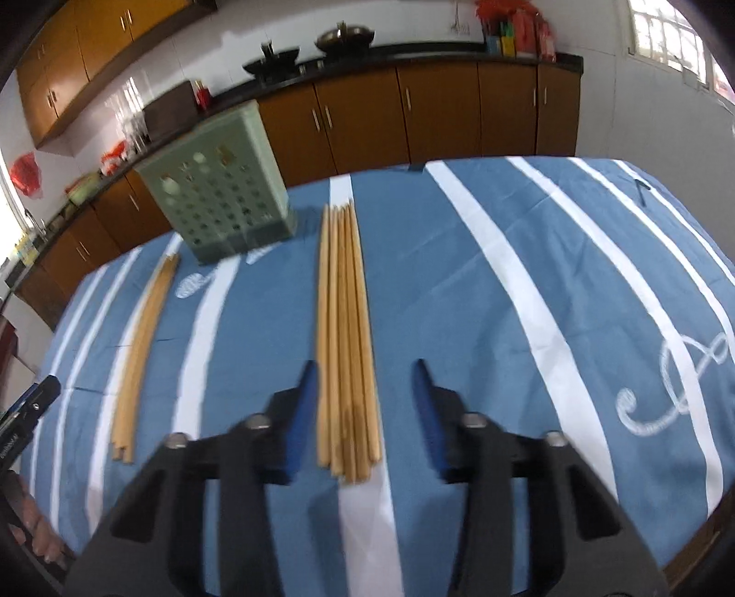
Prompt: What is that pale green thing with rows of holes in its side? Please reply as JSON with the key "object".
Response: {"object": "basket-like container"}

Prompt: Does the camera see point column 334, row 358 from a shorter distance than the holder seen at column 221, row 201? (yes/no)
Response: yes

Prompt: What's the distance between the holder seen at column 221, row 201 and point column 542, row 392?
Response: 310 mm or so.

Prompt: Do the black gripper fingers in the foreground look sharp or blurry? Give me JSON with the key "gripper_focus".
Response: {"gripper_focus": "blurry"}

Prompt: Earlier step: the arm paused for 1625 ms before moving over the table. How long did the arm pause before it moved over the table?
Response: 1625 ms

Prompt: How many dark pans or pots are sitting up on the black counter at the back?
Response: There are two of them.

